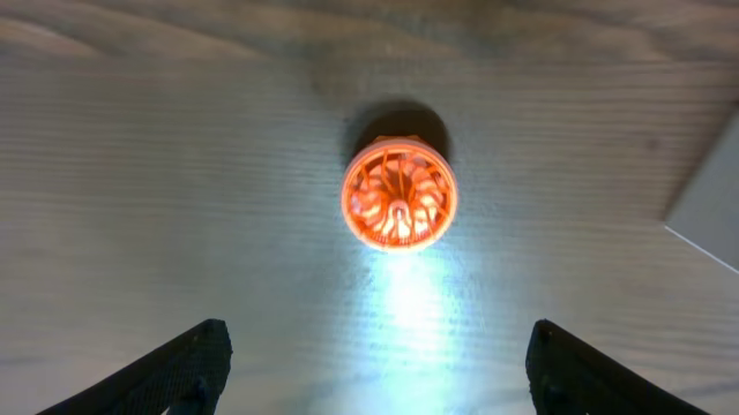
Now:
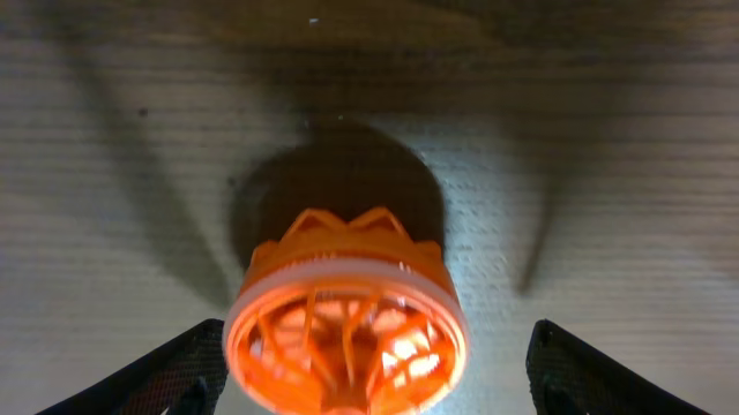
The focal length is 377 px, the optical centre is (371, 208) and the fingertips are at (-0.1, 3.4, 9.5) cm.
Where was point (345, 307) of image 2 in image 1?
[399, 164]
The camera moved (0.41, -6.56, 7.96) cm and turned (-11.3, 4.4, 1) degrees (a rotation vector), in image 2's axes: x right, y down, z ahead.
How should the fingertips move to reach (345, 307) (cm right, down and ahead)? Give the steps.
Match in image 1: (399, 164)
Lens distortion: small
Corrected for the turn = (399, 164) rotated by (11.3, -4.4, -1) degrees = (369, 86)
Shift in y = 86 − 307 = -221 px
Pixels from centre = 86 − 208 = -122 px
Depth = (focal length × move down − pixels from centre × move ahead) / shift = (377 × (-6.56) − (-122) × 7.96) / (-221) = (-2473.12 − (-971.12)) / (-221) = -1502 / (-221) = 6.8 cm
Right of the camera = (x − centre x) × depth / focal length = (345 − 371) × 6.8 / 377 = -0.5 cm
Down from the camera = (y − centre y) × depth / focal length = (307 − 208) × 6.8 / 377 = 1.8 cm
Offset = (right, down, depth) − fingertips = (-0.5, 1.8, 6.8) − (-0.1, 3.4, 9.5) = (-0.4, -1.6, -2.7) cm
Would the fingertips close on that exact spot? no
